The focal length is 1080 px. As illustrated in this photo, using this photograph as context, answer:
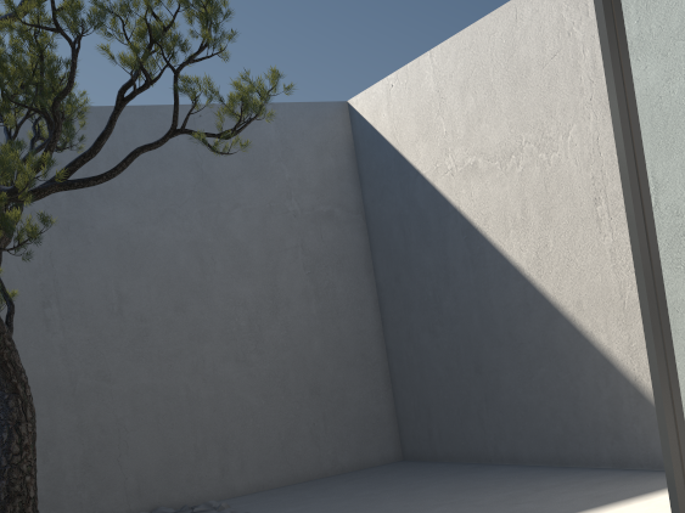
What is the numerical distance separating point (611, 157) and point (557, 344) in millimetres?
1190

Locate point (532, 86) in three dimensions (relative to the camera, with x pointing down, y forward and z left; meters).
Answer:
(-0.98, 6.22, -1.09)

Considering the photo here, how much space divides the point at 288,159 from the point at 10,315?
12.6 feet

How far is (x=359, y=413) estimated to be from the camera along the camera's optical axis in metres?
7.98

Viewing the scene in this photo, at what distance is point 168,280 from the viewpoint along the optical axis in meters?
7.52

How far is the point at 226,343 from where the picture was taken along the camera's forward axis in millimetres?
7624

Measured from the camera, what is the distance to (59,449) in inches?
277

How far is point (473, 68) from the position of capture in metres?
6.75

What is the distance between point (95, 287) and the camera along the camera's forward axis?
7.30 metres

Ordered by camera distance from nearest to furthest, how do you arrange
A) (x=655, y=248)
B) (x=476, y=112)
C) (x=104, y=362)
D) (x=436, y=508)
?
1. (x=655, y=248)
2. (x=436, y=508)
3. (x=476, y=112)
4. (x=104, y=362)

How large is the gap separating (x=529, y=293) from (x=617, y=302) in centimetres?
80

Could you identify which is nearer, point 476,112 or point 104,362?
point 476,112

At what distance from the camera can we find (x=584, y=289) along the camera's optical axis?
5950 mm

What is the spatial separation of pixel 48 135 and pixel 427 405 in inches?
139

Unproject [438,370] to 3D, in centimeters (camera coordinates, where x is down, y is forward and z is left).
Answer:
(79, 747, -67)

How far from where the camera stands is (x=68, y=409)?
7.11 metres

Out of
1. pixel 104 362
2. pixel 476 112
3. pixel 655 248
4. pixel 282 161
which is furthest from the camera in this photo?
pixel 282 161

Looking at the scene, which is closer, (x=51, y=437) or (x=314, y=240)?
(x=51, y=437)

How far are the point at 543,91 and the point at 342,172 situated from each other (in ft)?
7.80

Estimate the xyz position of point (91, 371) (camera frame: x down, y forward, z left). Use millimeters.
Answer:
(759, 7209, 1632)

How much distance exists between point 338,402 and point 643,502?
11.6 feet

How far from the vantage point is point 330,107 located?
27.0 ft

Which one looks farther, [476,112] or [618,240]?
[476,112]
